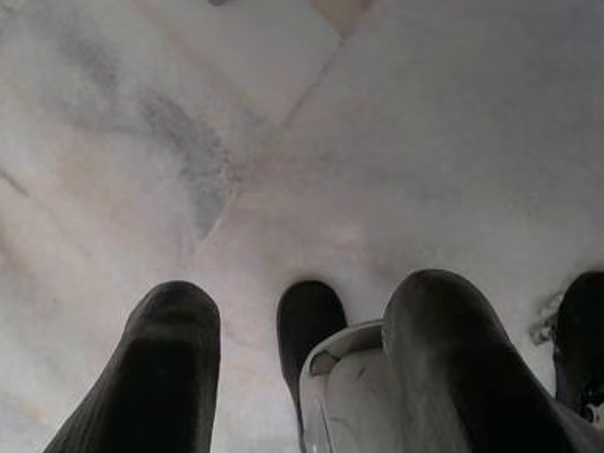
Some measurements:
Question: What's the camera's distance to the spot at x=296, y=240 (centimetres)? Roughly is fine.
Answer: It's 64 cm away.

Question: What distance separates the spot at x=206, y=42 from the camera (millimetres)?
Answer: Looks like 639 mm.

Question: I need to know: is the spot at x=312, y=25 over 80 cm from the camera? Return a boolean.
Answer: false

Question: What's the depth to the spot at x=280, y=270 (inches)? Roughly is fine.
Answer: Looks like 25 in.

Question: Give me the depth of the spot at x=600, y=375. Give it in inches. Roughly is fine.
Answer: The spot at x=600, y=375 sits about 23 in away.

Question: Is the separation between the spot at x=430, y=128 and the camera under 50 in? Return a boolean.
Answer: true

